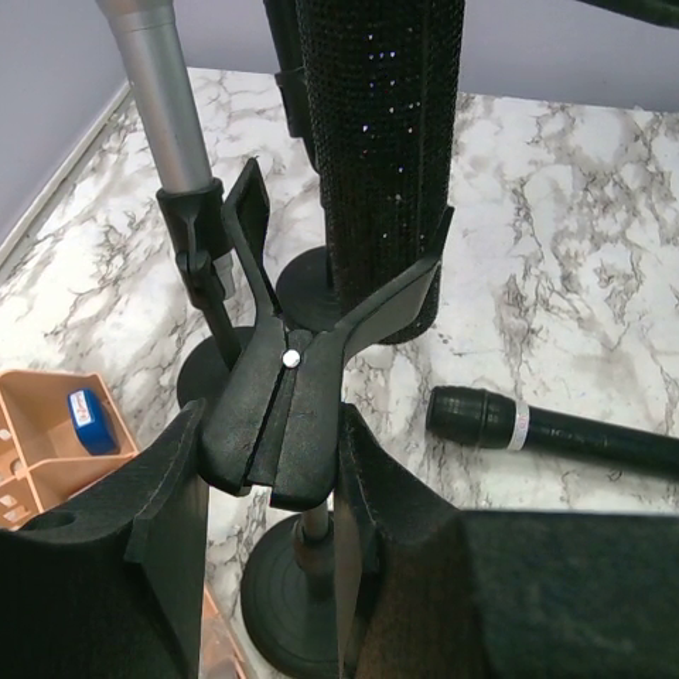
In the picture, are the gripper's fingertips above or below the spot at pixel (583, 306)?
below
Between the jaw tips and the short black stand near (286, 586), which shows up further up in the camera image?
the jaw tips
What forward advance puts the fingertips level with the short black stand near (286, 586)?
roughly 33 millimeters
